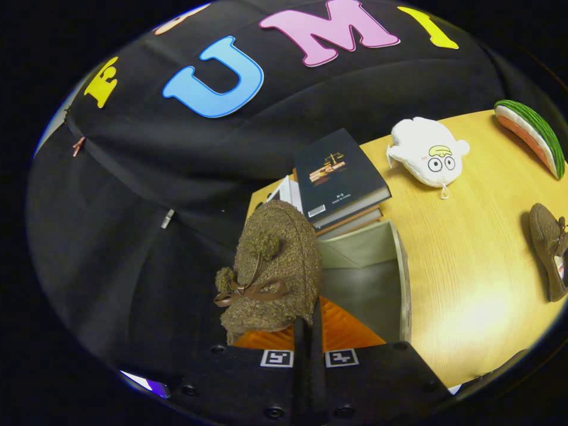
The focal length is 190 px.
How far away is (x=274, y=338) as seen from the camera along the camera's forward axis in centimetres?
8.2

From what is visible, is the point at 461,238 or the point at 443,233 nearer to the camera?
the point at 461,238

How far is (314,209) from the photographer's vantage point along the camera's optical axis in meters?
0.365

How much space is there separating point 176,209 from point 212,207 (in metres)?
0.224

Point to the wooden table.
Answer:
[476,283]

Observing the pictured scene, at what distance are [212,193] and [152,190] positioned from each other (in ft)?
1.157

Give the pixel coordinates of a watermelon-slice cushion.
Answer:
[533,137]

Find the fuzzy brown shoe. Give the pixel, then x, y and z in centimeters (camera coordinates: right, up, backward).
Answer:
(273,266), at (-0.9, -4.4, -13.4)

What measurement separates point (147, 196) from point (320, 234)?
3.198 feet

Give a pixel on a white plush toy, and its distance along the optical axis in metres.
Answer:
(428,152), 0.286 metres

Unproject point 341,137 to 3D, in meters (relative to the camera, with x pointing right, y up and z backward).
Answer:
(0.145, 0.232, -0.464)

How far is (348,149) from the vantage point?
410 millimetres

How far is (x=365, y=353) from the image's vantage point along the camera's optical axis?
0.055 metres

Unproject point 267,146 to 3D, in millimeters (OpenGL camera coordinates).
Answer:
(-68, 293, -708)

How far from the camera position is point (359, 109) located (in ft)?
1.797

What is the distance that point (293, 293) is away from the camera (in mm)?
116

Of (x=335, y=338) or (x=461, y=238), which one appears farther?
(x=461, y=238)

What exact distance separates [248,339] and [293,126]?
2.320 feet

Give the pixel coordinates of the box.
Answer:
(402,273)

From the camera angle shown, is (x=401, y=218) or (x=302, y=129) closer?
(x=401, y=218)

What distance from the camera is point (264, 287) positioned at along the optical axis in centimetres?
12.2

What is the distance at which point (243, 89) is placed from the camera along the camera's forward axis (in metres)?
0.521
